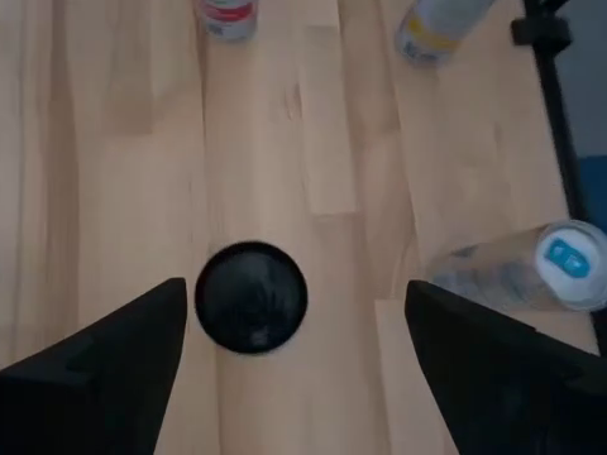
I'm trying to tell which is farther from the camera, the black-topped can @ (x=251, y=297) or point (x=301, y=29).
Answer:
I'd go with point (x=301, y=29).
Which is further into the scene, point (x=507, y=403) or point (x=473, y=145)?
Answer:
My answer is point (x=473, y=145).
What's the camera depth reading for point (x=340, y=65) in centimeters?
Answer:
Point (x=340, y=65) sits about 40.3 centimeters away.
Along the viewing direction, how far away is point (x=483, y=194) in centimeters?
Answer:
Depth: 39.9 centimeters.
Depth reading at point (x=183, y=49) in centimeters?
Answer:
That's 38.3 centimeters.
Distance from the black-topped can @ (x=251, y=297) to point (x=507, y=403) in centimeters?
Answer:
I get 13.7 centimeters.
